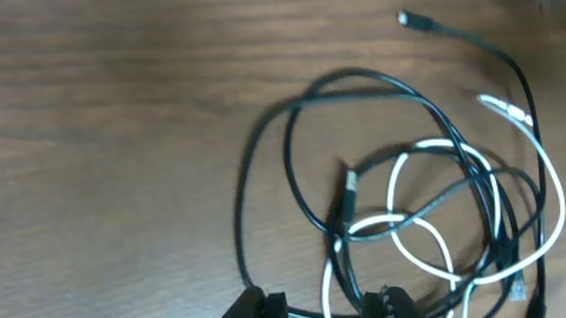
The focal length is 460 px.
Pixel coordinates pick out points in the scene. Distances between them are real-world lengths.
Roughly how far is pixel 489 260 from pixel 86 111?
287 millimetres

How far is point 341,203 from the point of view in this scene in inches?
12.08

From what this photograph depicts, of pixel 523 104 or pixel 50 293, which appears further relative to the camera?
pixel 523 104

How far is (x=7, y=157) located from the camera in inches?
10.64

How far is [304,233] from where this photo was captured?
0.30m

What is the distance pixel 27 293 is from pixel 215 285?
9.9 centimetres

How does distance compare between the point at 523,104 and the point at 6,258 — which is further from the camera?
the point at 523,104

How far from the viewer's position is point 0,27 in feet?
0.92

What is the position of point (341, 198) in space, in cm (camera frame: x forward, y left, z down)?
(30.9, -4.0, 2.7)

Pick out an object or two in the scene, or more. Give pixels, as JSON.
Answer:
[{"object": "white cord", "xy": [562, 203]}, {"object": "black cord", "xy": [240, 203]}]

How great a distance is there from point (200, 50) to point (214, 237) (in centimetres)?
12.1

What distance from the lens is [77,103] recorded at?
284 mm

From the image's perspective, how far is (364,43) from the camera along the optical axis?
1.109ft

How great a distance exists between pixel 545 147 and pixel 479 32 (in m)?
0.11

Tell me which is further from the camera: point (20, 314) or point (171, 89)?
point (171, 89)

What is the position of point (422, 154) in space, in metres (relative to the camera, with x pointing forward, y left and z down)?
(0.333, -0.103, -0.003)

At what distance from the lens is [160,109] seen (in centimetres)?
29.5

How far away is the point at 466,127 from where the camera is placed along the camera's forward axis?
347 mm
